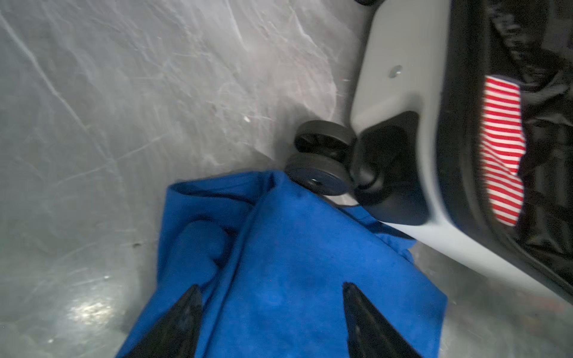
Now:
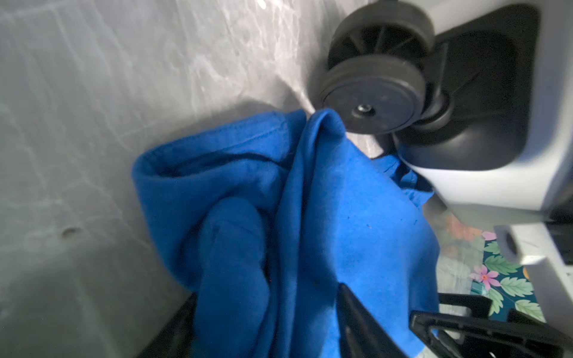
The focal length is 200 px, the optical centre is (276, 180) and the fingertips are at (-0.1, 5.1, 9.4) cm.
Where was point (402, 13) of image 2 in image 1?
[326, 129]
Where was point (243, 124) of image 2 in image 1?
[229, 177]
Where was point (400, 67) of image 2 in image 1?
[322, 161]
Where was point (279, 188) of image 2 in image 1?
[244, 216]
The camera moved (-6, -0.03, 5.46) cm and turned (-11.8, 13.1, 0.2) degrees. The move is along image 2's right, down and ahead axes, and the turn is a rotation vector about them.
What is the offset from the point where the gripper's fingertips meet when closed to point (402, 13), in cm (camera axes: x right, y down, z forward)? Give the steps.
In image 1: (326, 129)
Lens distortion: small
With the camera's turn undone = (326, 129) rotated by (11.8, -13.1, -0.2) degrees = (281, 84)
Shift in x = 281 - 402 = -121 px
Pixels from centre = 281 - 276 = 5 px
Depth = (focal length × move right - pixels from centre × move ahead) / shift = (200 × (-6) - 5 × 5.46) / (-121) = (-1200 - 27.3) / (-121) = -1227.3 / (-121) = 10.1 cm
Right of the camera ≈ 6.4 cm
Down from the camera ≈ -7.9 cm
From the fingertips = (right, down, depth) - fingertips = (6.4, -7.9, 10.1) - (-0.1, 5.1, 9.4) = (6.5, -13.0, 0.7) cm
Between the fingers? no
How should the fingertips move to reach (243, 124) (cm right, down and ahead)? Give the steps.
In image 1: (229, 177)
Lens distortion: small
With the camera's turn undone = (229, 177) rotated by (11.8, -13.1, -0.2) degrees = (175, 133)
Shift in x = 175 - 243 = -68 px
Pixels from centre = 175 - 276 = -101 px
Depth = (focal length × move right - pixels from centre × move ahead) / shift = (200 × (-6) - (-101) × 5.46) / (-68) = (-1200 - (-551.46)) / (-68) = -648.54 / (-68) = 9.5 cm
Right of the camera ≈ -1.6 cm
Down from the camera ≈ -2.5 cm
From the fingertips = (right, down, depth) - fingertips = (-1.6, -2.5, 9.5) - (-0.1, 5.1, 9.4) = (-1.5, -7.6, 0.1) cm
Between the fingers? no
